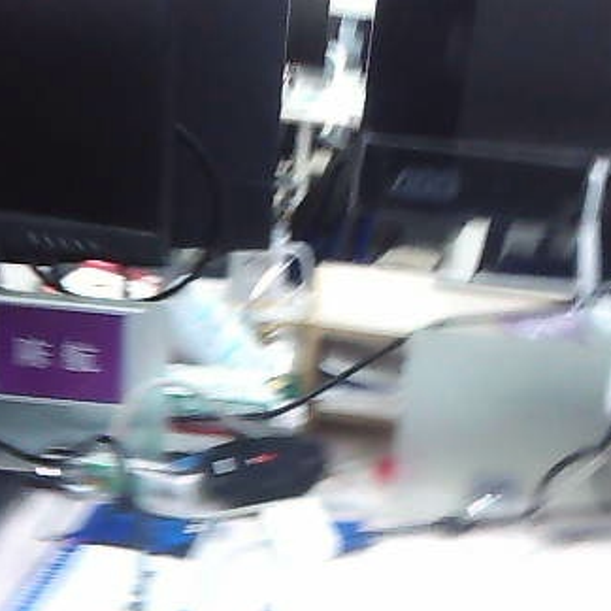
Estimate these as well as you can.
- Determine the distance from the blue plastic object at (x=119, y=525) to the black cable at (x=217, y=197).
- roughly 28.8 cm
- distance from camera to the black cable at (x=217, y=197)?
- roughly 74.8 cm
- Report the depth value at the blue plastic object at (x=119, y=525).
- roughly 62.9 cm
